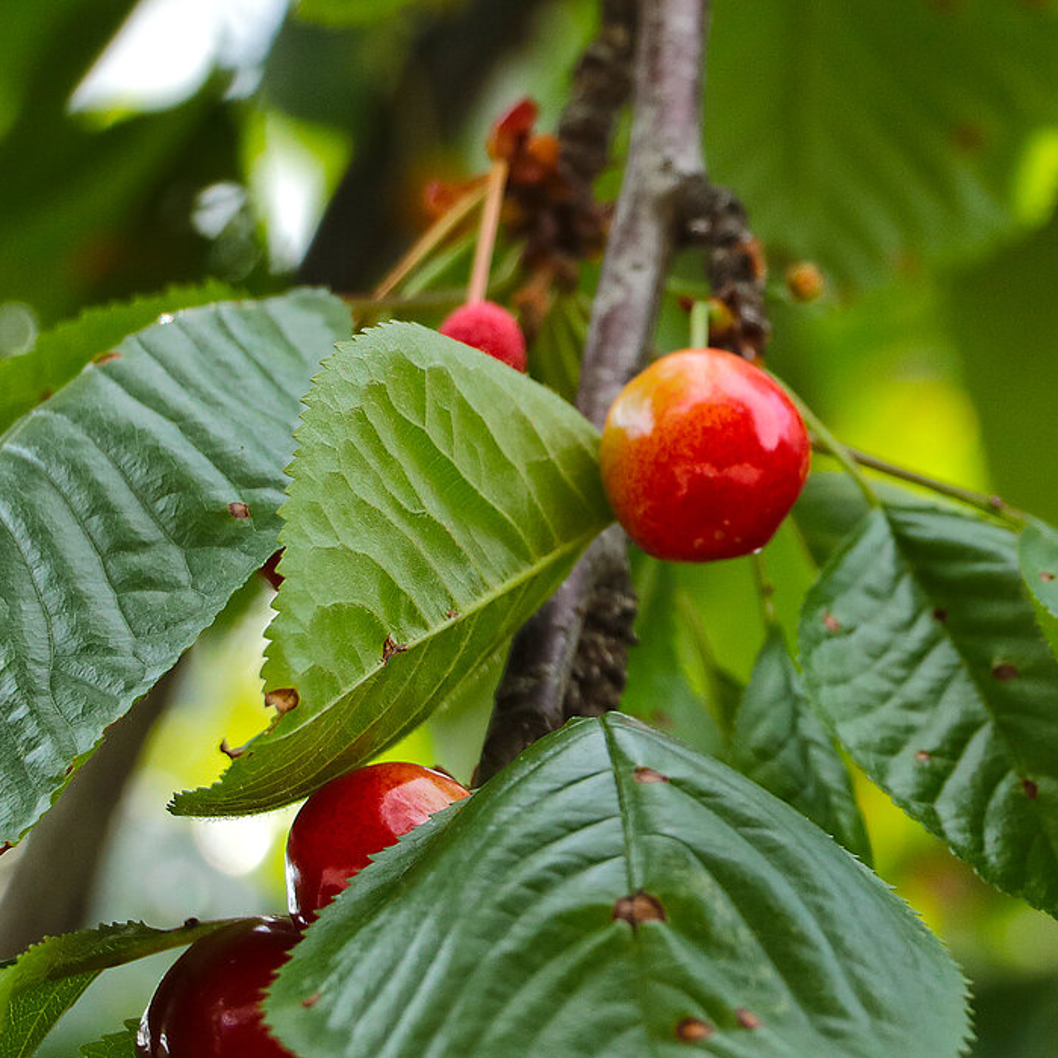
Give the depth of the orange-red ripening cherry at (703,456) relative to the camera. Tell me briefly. Estimated at 9 inches.
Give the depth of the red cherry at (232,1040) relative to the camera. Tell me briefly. Estimated at 8 inches.
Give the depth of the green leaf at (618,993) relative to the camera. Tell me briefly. Estimated at 7 inches.
